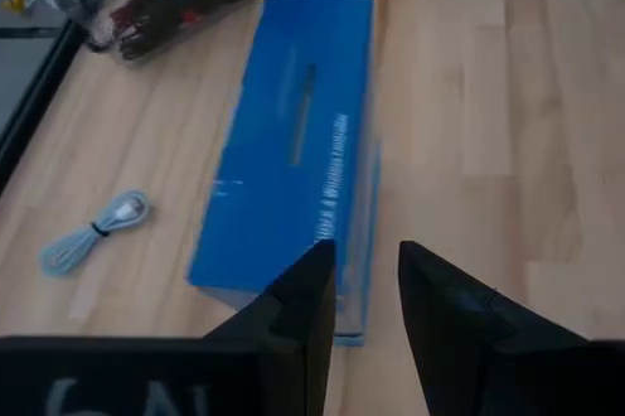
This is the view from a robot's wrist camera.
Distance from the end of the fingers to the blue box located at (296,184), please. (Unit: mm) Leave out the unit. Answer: 78
